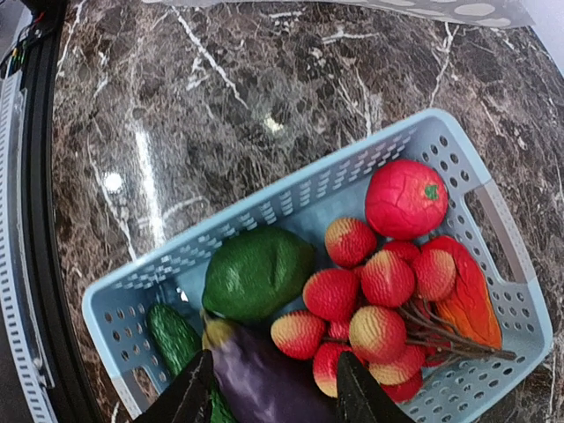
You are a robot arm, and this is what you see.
Is it wrong to say that the eggplant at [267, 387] sits left of the red round fruit at [406, 196] from the camera's point of view? no
Which direction, right or left, should a viewer glance to move from the eggplant over to the red round fruit at [406, 196] in this picture? right
Zoomed in at the bottom of this image and scrolling up, which of the eggplant or the red round fruit at [406, 196] comes into view first? the eggplant
